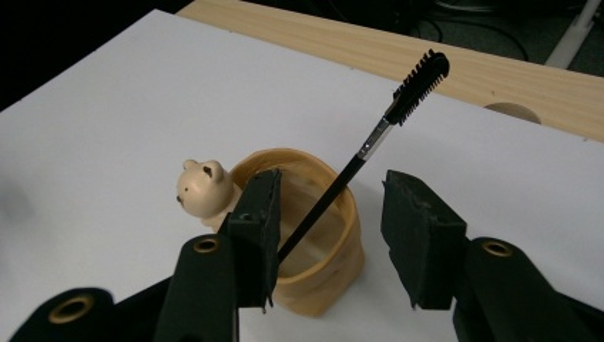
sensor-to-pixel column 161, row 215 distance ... 26.2cm
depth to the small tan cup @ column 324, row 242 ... 20.0cm
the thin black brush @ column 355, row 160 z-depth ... 13.5cm
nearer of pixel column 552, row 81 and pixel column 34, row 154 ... Pixel column 552, row 81
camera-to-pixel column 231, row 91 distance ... 33.8cm
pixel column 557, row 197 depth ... 19.6cm
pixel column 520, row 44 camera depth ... 125.1cm
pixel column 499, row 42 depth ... 129.1cm
